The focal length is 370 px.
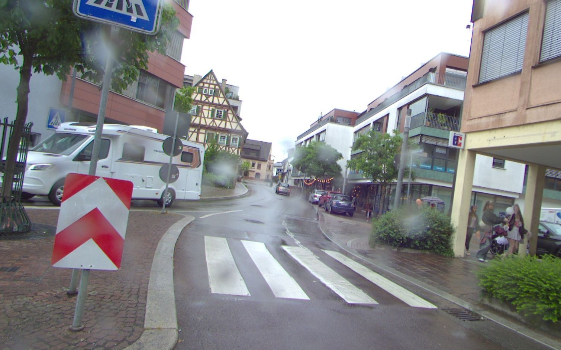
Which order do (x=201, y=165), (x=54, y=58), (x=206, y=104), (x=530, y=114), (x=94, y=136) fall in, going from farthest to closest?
1. (x=206, y=104)
2. (x=201, y=165)
3. (x=94, y=136)
4. (x=530, y=114)
5. (x=54, y=58)

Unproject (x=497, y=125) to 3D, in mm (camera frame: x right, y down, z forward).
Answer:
(5660, -1244, 9161)

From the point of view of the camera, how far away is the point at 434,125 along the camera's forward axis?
25864mm

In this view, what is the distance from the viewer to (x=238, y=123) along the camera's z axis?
4593 cm

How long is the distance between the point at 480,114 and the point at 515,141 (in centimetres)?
157

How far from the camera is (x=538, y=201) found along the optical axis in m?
10.8

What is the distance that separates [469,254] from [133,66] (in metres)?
10.9

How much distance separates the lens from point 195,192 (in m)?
15.9

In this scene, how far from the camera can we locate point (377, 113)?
37860 mm

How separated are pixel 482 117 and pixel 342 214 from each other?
17.8 metres

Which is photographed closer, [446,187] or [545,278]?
[545,278]

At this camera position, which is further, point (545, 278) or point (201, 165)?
point (201, 165)

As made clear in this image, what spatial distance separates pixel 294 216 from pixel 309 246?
9292 mm

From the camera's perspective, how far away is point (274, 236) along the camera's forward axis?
10873 mm

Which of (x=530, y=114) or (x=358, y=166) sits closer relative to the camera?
(x=530, y=114)

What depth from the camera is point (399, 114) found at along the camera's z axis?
30999mm

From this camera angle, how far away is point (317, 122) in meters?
61.8

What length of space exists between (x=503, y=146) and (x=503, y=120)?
65cm

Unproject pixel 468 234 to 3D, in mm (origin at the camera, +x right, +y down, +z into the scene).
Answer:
(5473, 1653, 10246)

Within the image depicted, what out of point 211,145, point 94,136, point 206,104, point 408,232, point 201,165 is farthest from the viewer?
point 206,104

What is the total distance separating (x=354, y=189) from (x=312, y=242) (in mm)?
42655

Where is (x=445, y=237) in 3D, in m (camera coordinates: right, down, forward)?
(4.72, 1.72, 10.11)

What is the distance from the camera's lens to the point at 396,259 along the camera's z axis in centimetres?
963
